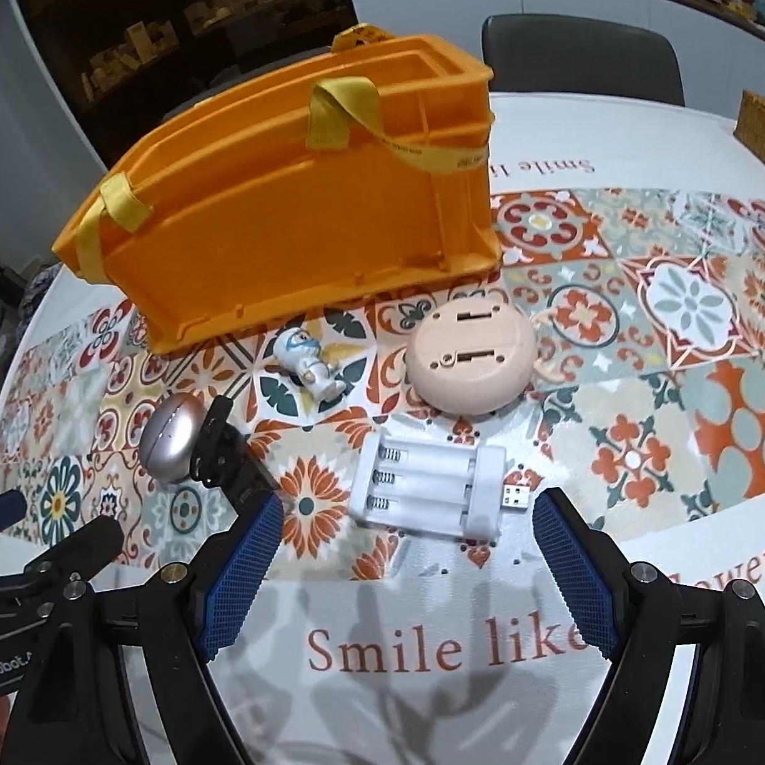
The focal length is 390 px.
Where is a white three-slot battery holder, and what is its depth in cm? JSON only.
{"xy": [441, 488], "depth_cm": 19.2}
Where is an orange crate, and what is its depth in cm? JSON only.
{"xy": [261, 227], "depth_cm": 20.3}
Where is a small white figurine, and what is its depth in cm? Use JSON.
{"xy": [296, 350], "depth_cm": 22.0}
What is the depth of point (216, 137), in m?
0.269
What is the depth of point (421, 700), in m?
0.147
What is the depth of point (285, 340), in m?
0.221
